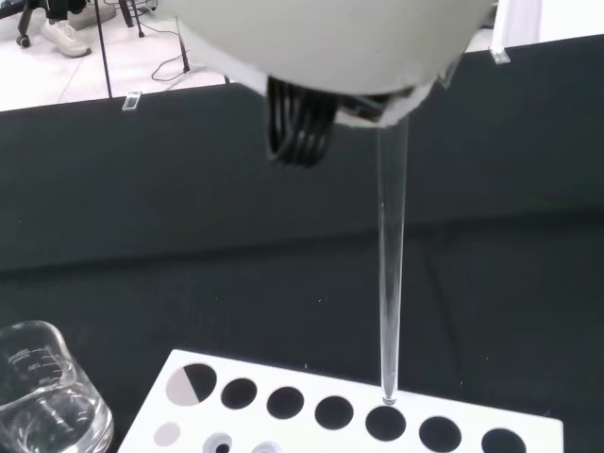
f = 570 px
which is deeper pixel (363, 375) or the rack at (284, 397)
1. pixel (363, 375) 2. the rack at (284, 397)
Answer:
1
